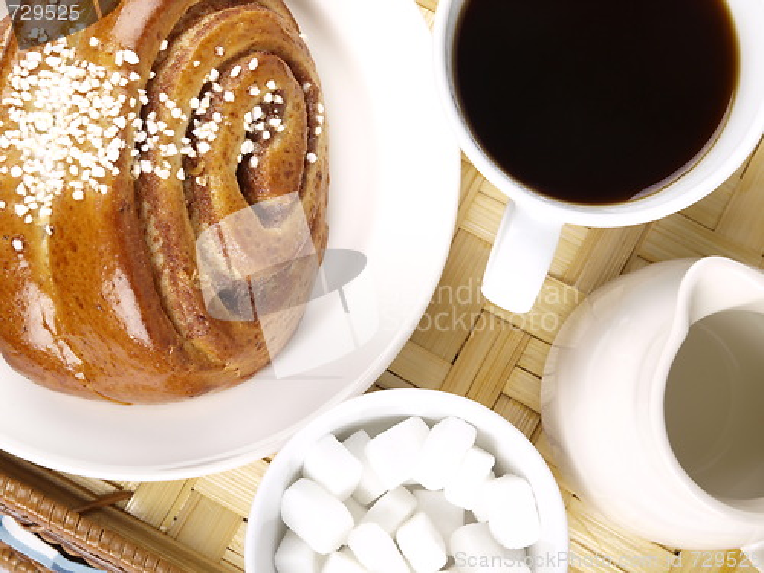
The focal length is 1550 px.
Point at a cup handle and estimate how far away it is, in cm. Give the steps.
Position in the image: (520, 258)
Edges: (505, 307), (534, 216)
Span in the image = √((534 - 505)² + (307 - 216)²) = 96 px
Actual span ≈ 2.4 cm
Depth = focal length × actual span / span in the image = 1550 × 2.4 / 96 = 38.8 cm
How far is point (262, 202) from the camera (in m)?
0.434
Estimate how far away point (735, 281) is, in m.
0.375
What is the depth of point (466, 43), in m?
0.392
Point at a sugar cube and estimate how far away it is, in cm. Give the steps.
Position in the image: (317, 515)
Edges: (289, 488), (343, 543)
Span in the image = √((343 - 289)² + (543 - 488)²) = 77 px
Actual span ≈ 2.1 cm
Depth = focal length × actual span / span in the image = 1550 × 2.1 / 77 = 42.3 cm
